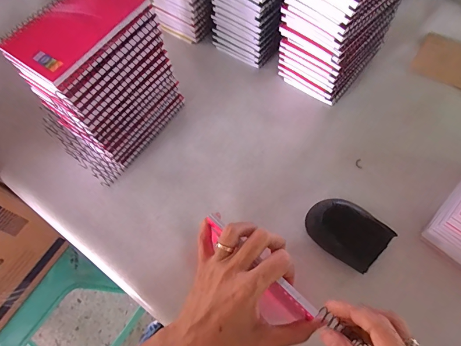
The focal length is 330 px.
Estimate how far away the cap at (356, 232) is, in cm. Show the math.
Edge pixels: (312, 206), (379, 255)
Physical size ≈ 9.6 cm
Size in the image = √((379 - 312)² + (255 - 206)²) = 83 px
Depth = focal length · physical size / size in the image = 330 · 9.6 / 83 = 38.2 cm
